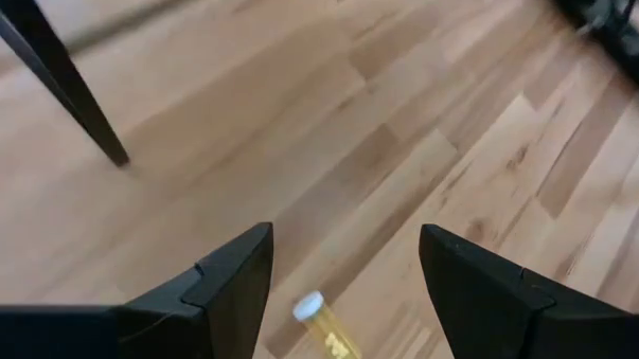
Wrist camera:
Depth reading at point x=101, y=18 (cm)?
30.2
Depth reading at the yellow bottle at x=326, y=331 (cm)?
29.1
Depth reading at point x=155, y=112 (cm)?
29.5
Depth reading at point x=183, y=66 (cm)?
31.3
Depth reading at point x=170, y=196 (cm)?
28.3
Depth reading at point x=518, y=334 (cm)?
6.3
